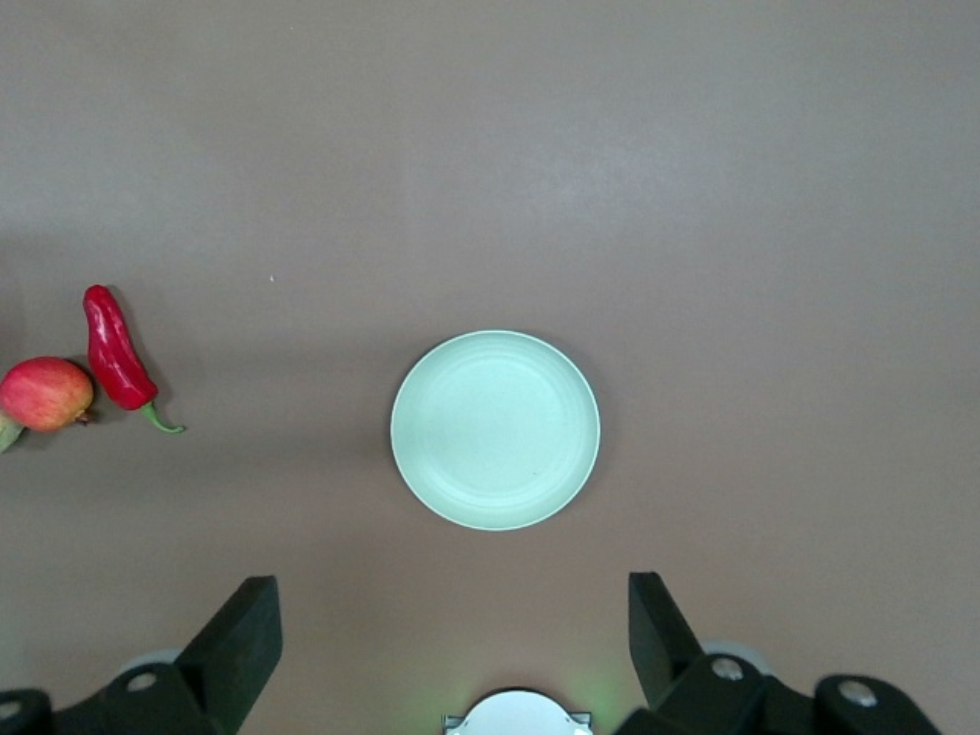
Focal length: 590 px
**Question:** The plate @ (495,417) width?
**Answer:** Close to 22.6cm.

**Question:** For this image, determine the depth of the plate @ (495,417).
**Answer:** I'd estimate 65.4cm.

